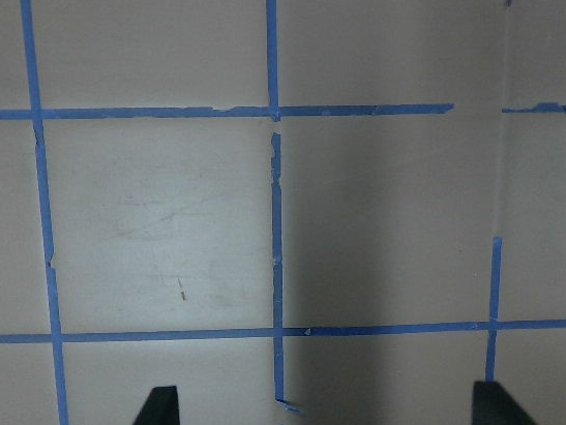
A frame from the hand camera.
Question: What's the camera's distance to the surface at column 228, row 364? In centimetres, please. Answer in JSON.
Answer: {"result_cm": 53.5}

Question: Tell me the distance between the camera and the surface at column 382, row 135. In centimetres, please. Answer in JSON.
Answer: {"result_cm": 50.3}

Question: What is the distance between the surface at column 549, row 410 and the surface at column 36, row 57, measured point to point? In centimetres, please. Answer in JSON.
Answer: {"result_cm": 68.4}

Question: How far is the surface at column 228, row 364 from the surface at column 270, row 61? In centimetres, please. Answer in JSON.
Answer: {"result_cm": 33.0}

Question: Quick sanity check: the surface at column 196, row 82 more than 20 centimeters out from the camera? Answer in JSON.
Answer: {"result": true}

Question: closer one? the surface at column 549, row 410 / the surface at column 36, row 57
Answer in JSON.
Answer: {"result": "surface at column 36, row 57"}

